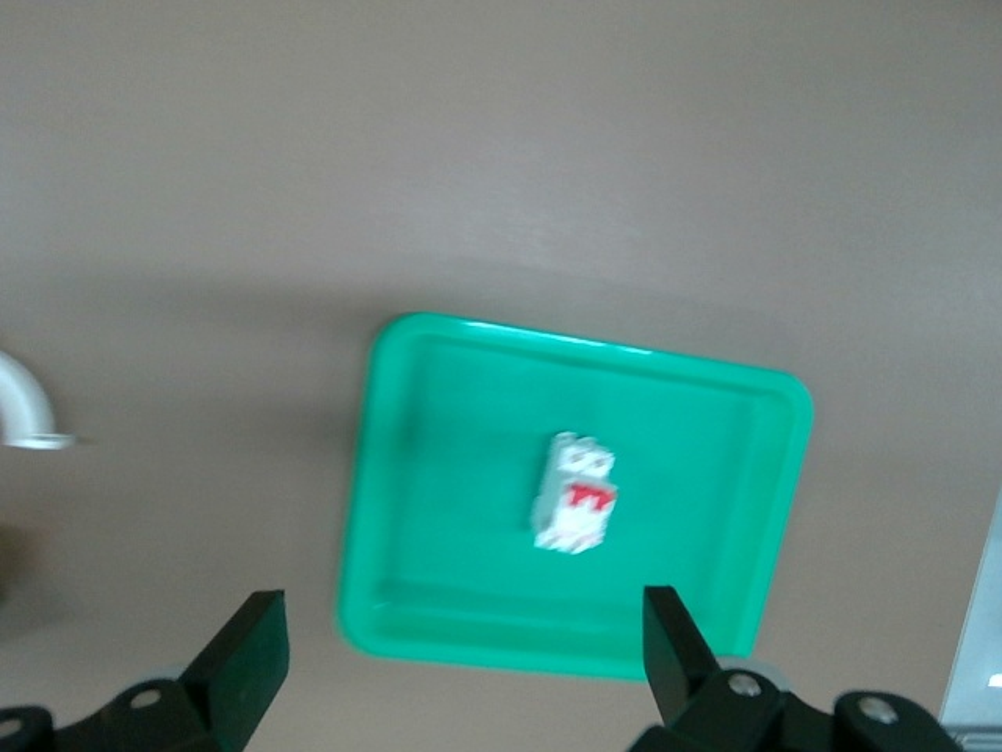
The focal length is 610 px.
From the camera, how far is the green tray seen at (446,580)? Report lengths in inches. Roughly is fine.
It's 19 inches away.
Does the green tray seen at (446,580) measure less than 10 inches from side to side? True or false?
False.
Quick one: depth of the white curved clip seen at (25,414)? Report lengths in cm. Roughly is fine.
It's about 41 centimetres away.
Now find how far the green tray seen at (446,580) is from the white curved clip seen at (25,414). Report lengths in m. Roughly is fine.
Just about 0.32 metres.
